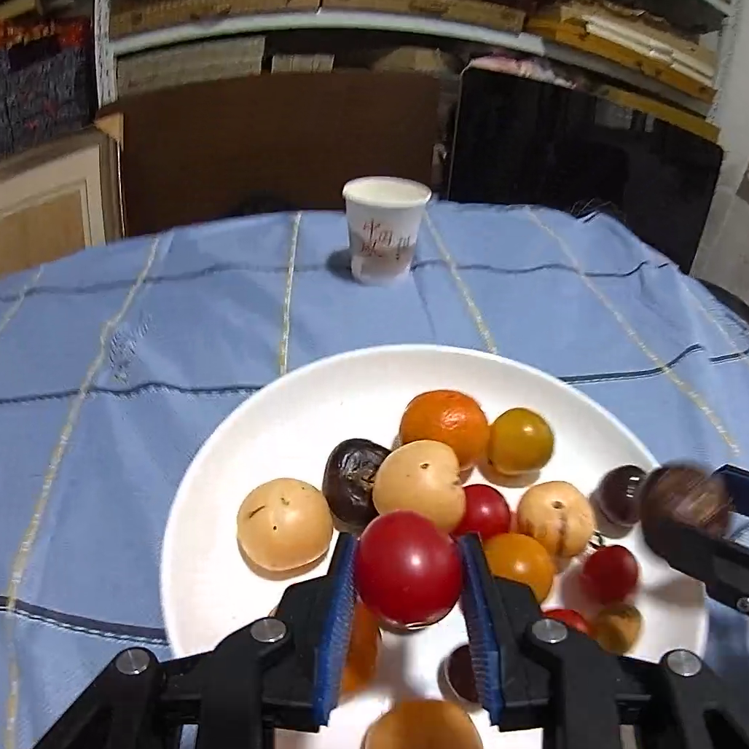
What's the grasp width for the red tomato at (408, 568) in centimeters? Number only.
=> 2.8
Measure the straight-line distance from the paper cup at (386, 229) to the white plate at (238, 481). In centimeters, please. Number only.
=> 23.7
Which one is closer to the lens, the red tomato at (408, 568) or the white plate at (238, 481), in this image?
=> red tomato
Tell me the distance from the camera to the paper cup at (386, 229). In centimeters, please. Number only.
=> 33.4
